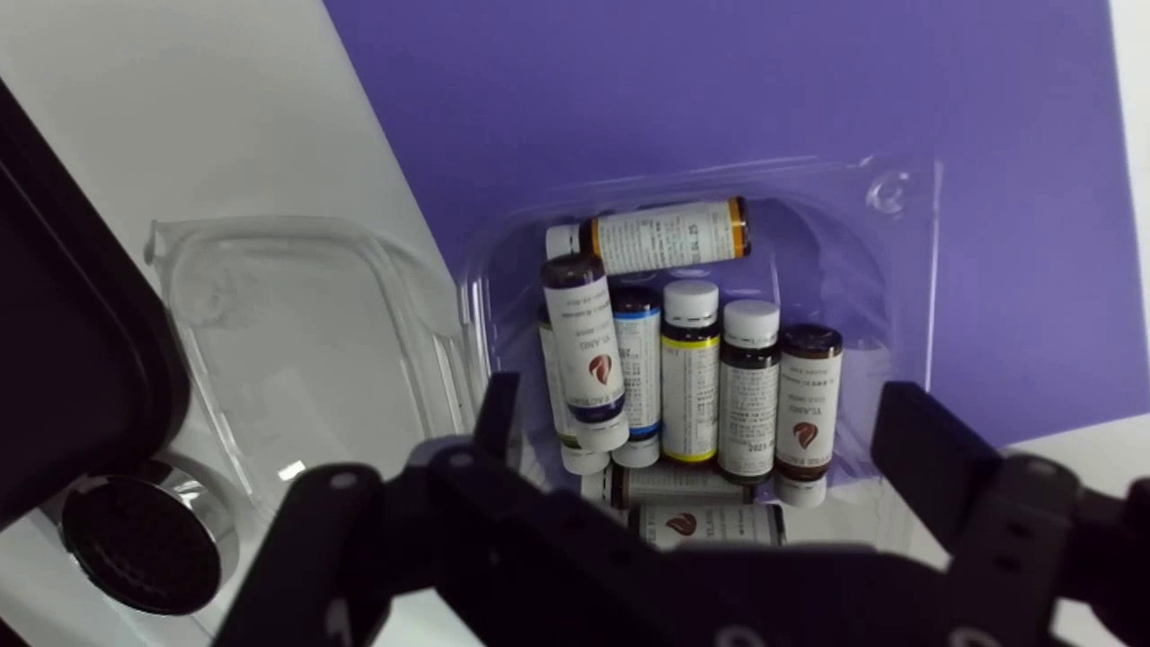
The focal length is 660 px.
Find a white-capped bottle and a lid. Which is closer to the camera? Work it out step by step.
White-capped bottle: pixel (693, 329), depth ≈ 26.0 cm
Lid: pixel (325, 360), depth ≈ 32.0 cm
Compare the depths: 26.0 < 32.0
Answer: white-capped bottle
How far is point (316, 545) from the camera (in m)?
0.092
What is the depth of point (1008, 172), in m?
0.243
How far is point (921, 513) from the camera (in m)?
0.139
